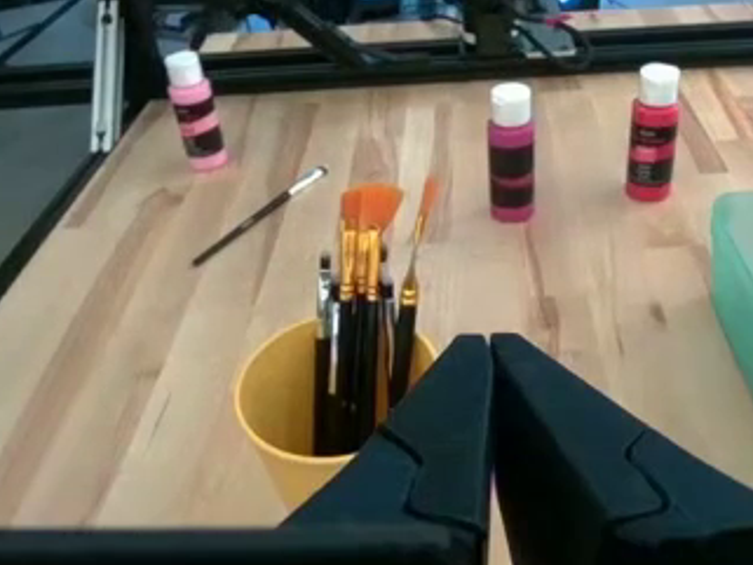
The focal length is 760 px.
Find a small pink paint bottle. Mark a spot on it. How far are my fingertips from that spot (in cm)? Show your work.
Where the fingertips would meet: pixel (503, 369), depth ≈ 10.9 cm
Small pink paint bottle: pixel (191, 97), depth ≈ 62.1 cm
Forward = object depth - fingertip depth = 62.1 - 10.9 = 51.2 cm
Right of the fingertips ≈ -20.5 cm
Down from the fingertips ≈ -13.5 cm
Distance = √(forward² + right² + down²) = √(51.2² + (-20.5)² + (-13.5)²) = 56.8 cm
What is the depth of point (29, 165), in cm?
247.9
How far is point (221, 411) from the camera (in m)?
0.429
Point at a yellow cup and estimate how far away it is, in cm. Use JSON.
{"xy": [275, 380], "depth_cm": 32.2}
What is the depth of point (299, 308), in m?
0.499
